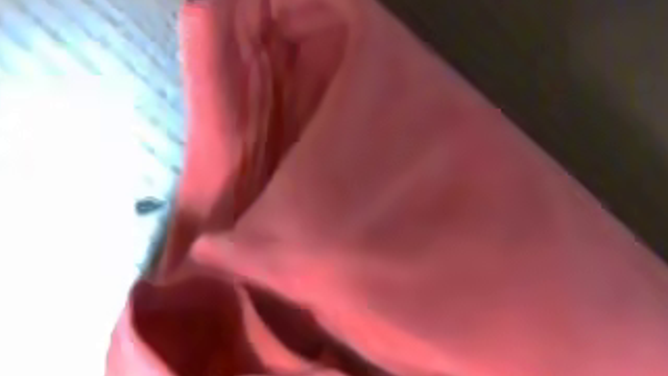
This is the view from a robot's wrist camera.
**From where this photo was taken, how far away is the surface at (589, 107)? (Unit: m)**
0.164

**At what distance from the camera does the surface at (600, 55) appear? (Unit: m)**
0.160

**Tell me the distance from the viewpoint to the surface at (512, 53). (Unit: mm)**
157

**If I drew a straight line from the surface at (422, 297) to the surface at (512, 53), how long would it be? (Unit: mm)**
62

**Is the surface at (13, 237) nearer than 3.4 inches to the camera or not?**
No.

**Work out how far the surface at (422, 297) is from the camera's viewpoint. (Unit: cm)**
13.3

